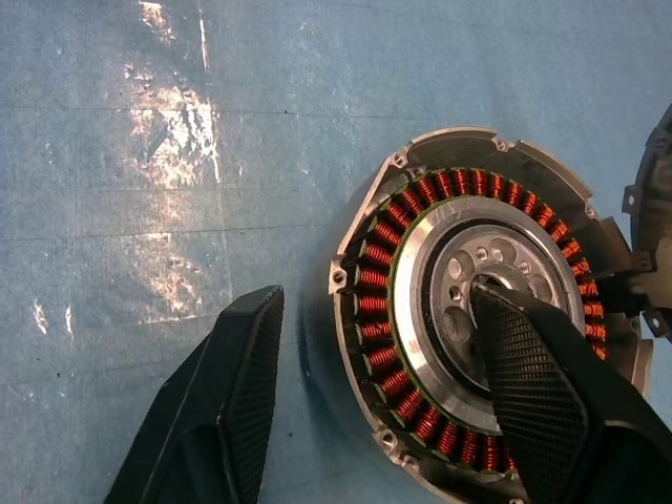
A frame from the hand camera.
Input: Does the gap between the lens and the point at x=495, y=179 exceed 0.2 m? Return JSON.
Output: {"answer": false}
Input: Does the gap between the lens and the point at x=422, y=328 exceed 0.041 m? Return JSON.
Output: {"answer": true}
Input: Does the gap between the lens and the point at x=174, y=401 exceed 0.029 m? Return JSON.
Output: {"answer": true}
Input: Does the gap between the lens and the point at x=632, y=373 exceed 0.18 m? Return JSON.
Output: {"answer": false}
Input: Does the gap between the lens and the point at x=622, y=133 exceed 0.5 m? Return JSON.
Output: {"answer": false}
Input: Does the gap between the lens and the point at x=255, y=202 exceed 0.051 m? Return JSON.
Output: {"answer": true}
